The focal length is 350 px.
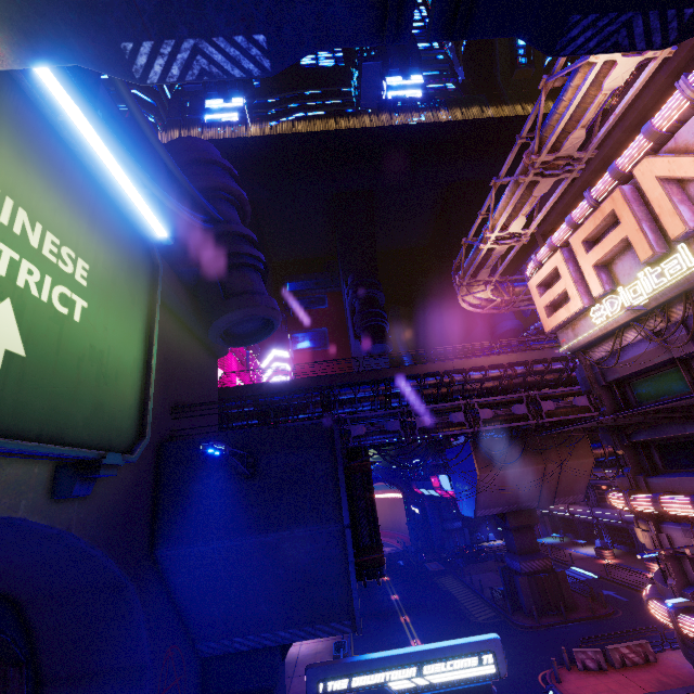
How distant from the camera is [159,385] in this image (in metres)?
10.2

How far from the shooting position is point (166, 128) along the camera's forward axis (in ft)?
250

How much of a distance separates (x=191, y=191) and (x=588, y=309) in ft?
59.1

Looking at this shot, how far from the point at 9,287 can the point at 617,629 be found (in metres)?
36.7

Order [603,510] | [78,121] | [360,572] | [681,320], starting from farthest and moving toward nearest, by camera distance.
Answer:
[603,510]
[681,320]
[360,572]
[78,121]

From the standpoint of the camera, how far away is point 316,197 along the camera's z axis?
73062mm

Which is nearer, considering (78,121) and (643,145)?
(78,121)

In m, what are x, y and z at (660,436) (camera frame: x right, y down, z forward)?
(13.87, 3.95, 15.33)

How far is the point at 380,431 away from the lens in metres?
26.7

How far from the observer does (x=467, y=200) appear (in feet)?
247

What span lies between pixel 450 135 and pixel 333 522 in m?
82.2

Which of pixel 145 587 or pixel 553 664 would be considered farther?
pixel 553 664

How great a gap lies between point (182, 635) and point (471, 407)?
22.6 meters

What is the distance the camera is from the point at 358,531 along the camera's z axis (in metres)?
11.2

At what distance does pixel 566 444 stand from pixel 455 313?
5220cm

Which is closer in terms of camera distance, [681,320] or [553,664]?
[681,320]

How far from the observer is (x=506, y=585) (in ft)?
101

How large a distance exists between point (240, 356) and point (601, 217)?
1793 inches

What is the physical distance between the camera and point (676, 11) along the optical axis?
3.48m

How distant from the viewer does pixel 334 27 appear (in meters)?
3.25

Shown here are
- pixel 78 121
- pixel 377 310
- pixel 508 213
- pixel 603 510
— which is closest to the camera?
pixel 78 121

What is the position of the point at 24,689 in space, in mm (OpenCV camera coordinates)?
(-7201, 7637, 7746)

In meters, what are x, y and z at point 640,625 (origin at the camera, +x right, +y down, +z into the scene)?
(20.53, 19.46, 24.28)
